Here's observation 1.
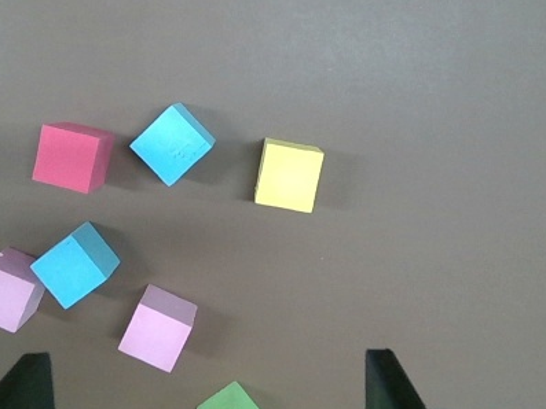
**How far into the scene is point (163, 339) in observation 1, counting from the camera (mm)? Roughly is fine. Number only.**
580

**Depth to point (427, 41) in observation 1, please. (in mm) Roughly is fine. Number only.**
568

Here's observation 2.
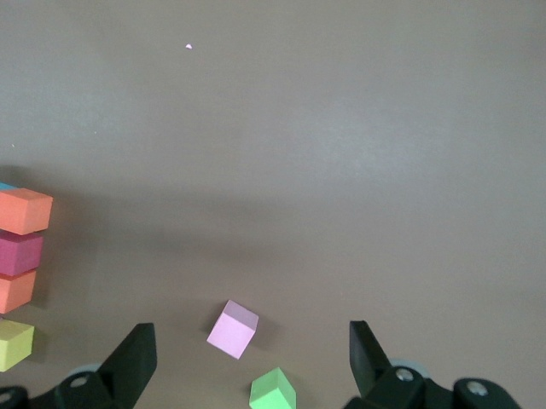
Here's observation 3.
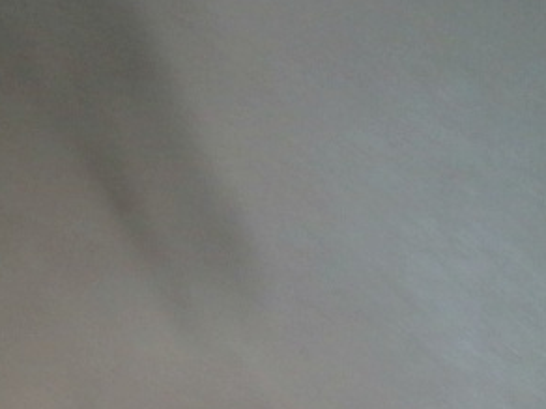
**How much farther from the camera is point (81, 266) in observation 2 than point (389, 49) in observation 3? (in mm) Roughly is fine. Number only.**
366

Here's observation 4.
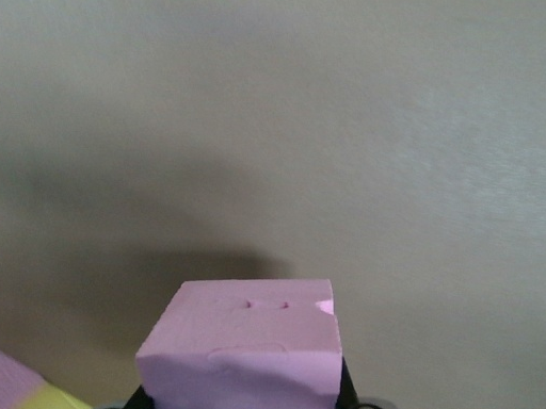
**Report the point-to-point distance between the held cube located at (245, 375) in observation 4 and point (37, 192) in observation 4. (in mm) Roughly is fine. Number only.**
172

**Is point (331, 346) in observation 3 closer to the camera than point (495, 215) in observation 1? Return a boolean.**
true

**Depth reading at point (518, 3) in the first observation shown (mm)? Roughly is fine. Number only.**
561

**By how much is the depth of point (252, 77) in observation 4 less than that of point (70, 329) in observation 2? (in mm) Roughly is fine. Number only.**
419

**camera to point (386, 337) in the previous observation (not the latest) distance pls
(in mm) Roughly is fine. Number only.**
269

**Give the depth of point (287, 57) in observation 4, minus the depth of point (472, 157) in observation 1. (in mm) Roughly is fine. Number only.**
-387

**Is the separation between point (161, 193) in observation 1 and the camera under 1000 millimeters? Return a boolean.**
true

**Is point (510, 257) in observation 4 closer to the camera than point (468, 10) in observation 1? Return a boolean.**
true

